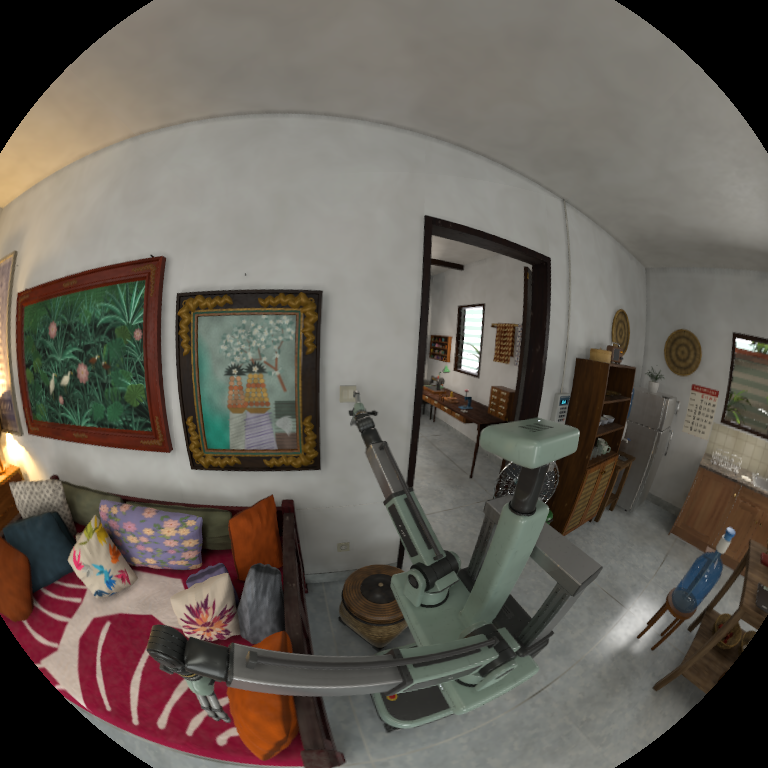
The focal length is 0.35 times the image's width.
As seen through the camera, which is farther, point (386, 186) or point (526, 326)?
point (526, 326)

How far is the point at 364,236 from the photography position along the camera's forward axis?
1.239 metres

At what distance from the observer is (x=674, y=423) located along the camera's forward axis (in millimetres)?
1945

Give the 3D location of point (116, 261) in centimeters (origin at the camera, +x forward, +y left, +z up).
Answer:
(83.7, 145.9, 66.8)

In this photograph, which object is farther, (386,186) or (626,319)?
(626,319)

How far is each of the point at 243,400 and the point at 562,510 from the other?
2.636 metres

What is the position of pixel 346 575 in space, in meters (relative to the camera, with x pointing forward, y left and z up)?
(1.634, 0.277, -1.414)

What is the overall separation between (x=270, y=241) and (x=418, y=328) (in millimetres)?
896

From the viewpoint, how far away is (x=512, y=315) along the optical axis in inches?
131.19

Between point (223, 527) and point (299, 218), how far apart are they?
1629mm

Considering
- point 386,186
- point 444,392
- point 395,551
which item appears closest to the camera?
point 386,186

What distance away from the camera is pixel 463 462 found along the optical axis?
3716 mm

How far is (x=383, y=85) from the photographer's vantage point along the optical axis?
75.4 cm

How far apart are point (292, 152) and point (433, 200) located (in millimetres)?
847

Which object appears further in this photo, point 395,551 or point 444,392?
point 444,392

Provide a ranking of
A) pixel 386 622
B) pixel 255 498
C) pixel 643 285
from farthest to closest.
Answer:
1. pixel 643 285
2. pixel 255 498
3. pixel 386 622

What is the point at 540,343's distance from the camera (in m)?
1.755

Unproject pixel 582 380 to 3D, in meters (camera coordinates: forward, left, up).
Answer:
(1.810, -1.637, 0.029)

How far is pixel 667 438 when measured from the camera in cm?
196.6

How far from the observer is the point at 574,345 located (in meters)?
1.854

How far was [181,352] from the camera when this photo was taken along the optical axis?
1.057 meters

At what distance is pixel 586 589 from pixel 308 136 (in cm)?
365.9

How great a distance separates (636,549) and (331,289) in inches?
138.30
